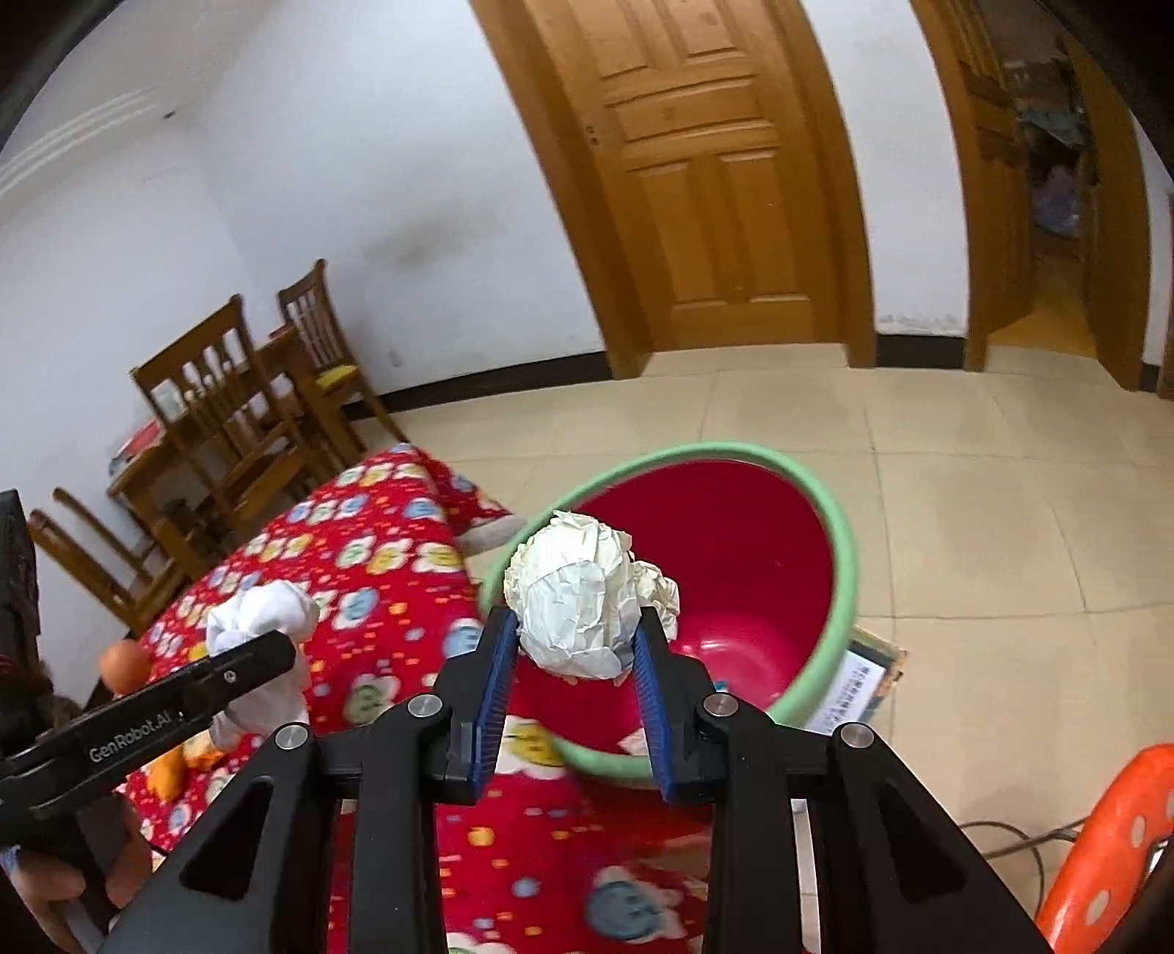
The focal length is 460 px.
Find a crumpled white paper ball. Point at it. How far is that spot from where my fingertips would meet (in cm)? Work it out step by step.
Where the fingertips would meet: pixel (580, 627), depth: about 12.9 cm
Crumpled white paper ball: pixel (584, 595), depth: about 11.6 cm
Forward = object depth - fingertip depth = 11.6 - 12.9 = -1.3 cm
Right of the fingertips: about 0.1 cm
Down from the fingertips: about -1.2 cm
Straight-line distance = sqrt(forward^2 + right^2 + down^2) = sqrt((-1.3)^2 + 0.1^2 + (-1.2)^2) = 1.8 cm
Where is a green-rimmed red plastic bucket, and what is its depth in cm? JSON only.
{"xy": [844, 588], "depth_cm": 20.3}
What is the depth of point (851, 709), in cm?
35.5
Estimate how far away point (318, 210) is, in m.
1.558
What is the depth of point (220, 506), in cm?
100.8
